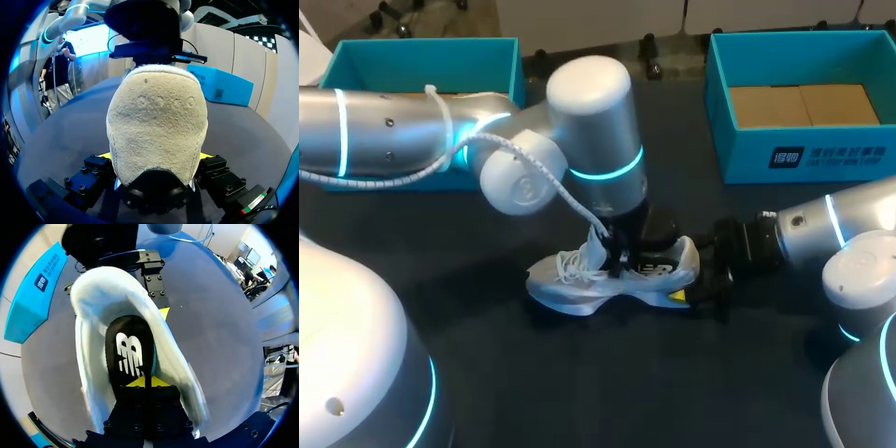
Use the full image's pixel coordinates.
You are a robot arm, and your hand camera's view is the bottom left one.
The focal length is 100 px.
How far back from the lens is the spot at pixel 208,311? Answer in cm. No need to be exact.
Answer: 17 cm.
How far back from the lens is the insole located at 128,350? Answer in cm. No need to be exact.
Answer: 12 cm.
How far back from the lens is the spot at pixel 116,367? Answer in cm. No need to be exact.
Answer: 12 cm.
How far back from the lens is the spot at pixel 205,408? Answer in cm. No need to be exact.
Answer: 13 cm.
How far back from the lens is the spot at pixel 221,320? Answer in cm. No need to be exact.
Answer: 17 cm.
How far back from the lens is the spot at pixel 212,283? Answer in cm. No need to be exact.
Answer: 19 cm.
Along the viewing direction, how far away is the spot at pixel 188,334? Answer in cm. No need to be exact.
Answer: Somewhere near 16 cm.
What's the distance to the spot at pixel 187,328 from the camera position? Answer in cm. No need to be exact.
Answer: Close to 17 cm.
